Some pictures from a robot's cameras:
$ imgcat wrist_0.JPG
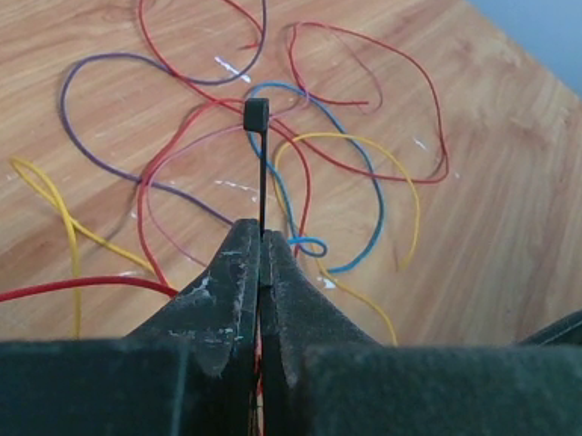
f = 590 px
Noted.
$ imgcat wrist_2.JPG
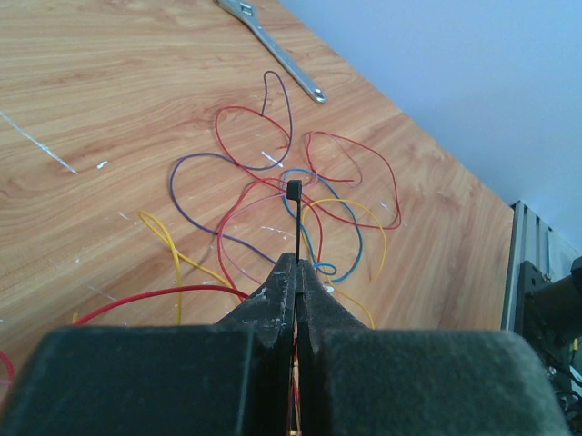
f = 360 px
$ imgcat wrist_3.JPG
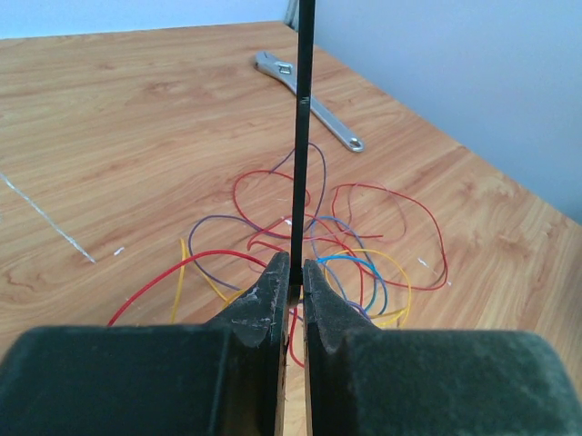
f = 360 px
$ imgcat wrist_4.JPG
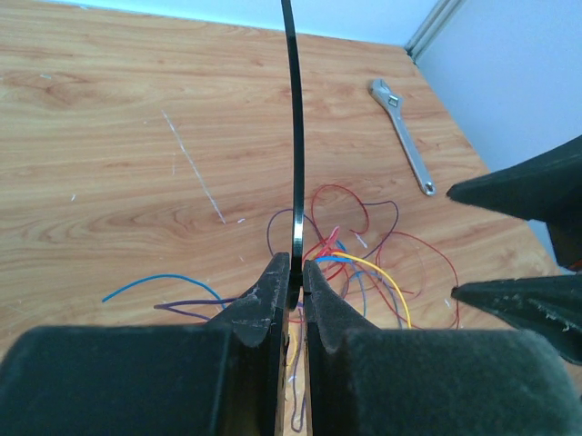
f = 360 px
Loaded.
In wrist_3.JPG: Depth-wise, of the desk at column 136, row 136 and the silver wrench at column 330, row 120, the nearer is the desk.
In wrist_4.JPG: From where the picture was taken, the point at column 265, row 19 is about six hundred thirteen millimetres away.
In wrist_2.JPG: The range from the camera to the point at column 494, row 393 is thirty-one millimetres.
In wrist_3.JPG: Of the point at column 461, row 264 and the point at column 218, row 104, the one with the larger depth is the point at column 218, row 104.
